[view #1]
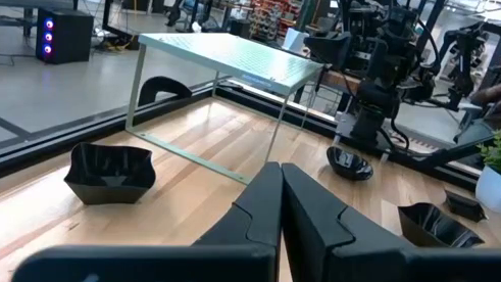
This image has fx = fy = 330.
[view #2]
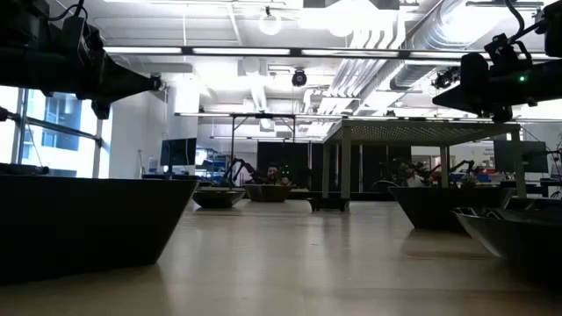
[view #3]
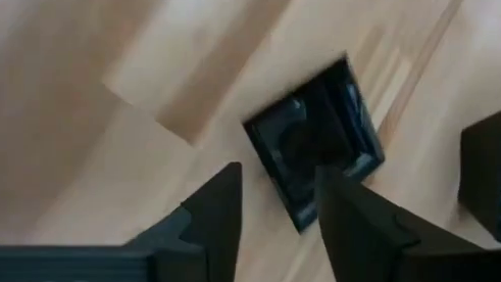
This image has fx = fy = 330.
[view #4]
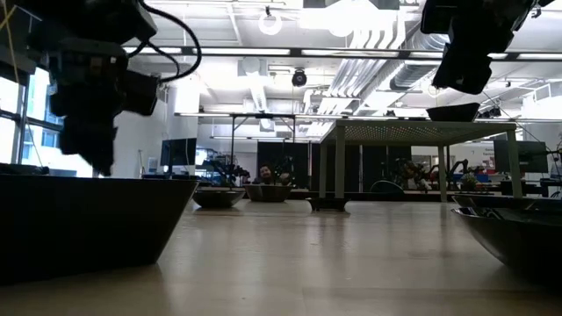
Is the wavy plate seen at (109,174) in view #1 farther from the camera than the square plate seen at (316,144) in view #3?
yes
